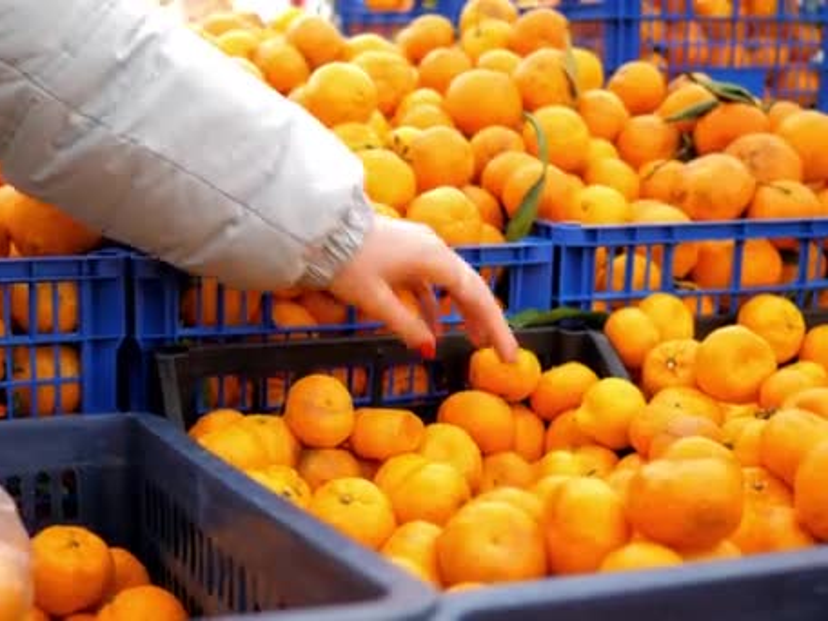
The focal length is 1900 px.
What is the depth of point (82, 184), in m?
1.145
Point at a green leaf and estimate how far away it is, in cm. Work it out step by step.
Location: (532, 193)
Opposite edges: (520, 238), (540, 124)
Size in the image = sqrt((540 - 520)**2 + (238 - 124)**2) = 116 px
Actual size ~ 8.9 cm
Distance from the camera = focal length * actual size / size in the image = 1900 * 8.9 / 116 = 145.8 cm
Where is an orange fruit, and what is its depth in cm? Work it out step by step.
Location: (687, 496)
Opposite edges: (630, 522), (739, 471)
Size in the image = sqrt((739 - 630)**2 + (522 - 471)**2) = 120 px
Actual size ~ 6.3 cm
Distance from the camera = focal length * actual size / size in the image = 1900 * 6.3 / 120 = 99.8 cm
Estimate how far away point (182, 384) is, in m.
1.294
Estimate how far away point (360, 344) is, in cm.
133.4
